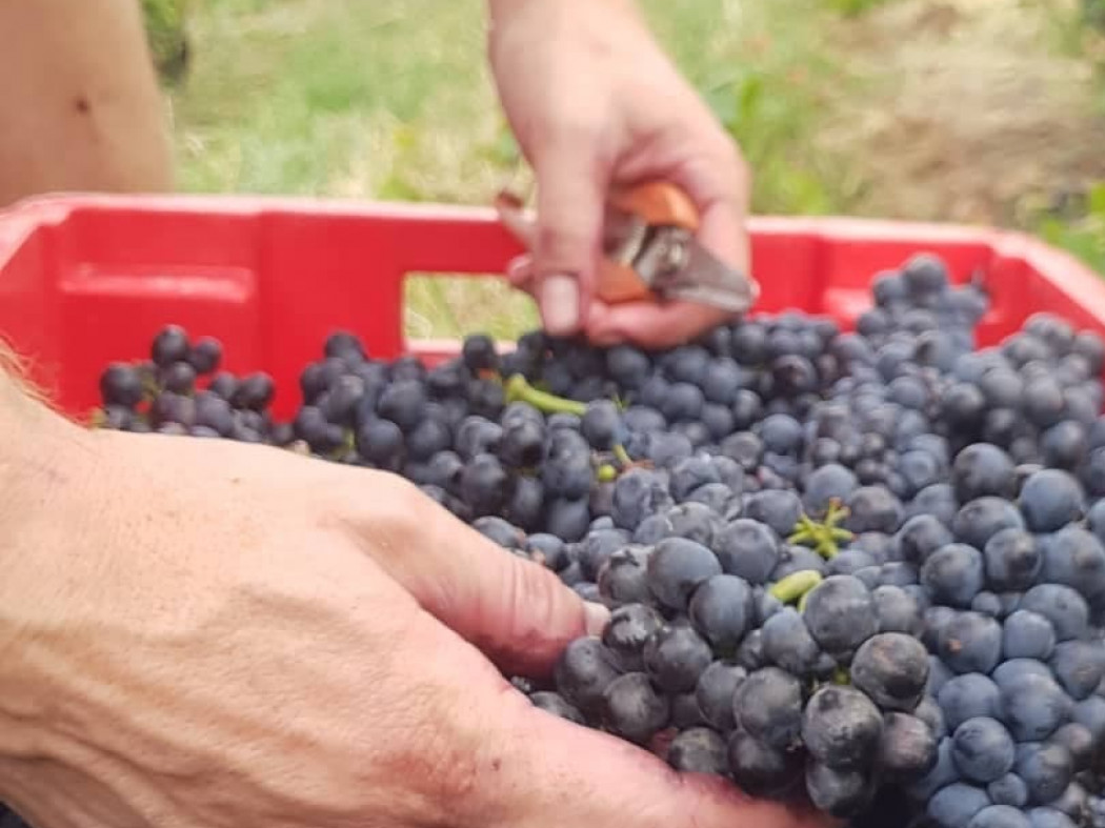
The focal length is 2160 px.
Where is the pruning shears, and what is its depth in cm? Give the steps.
Location: (650, 251)
Endpoints: (500, 195), (756, 289)
Span in the image = sqrt((756 - 500)**2 + (289 - 195)**2) = 273 px
Physical span ~ 13.0 cm
Distance from the camera = focal length * physical span / span in the image = 2160 * 13.0 / 273 = 102.9 cm
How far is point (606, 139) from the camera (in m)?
1.017
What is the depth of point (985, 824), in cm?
71.2
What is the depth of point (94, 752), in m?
0.701
